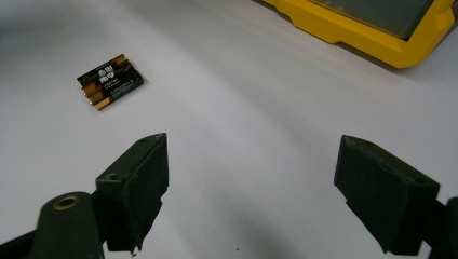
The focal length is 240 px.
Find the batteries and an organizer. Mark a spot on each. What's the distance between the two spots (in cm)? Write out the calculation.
Batteries: at (110, 81), depth ≈ 21.6 cm
Organizer: at (346, 29), depth ≈ 22.0 cm
Gap across the image ≈ 22.5 cm
Depth gap = 22.0 - 21.6 = 0.4 cm
Total distance = √(gap across the image² + depth gap²) = √(22.5² + 0.4²) = 22.5 cm
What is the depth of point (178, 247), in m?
0.140
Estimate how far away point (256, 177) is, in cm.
16.1
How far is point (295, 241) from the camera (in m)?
0.136
